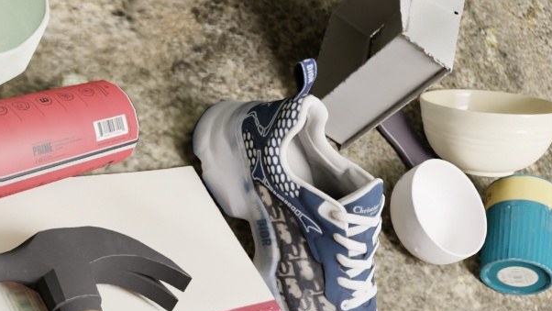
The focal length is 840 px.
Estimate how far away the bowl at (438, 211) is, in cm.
84.1
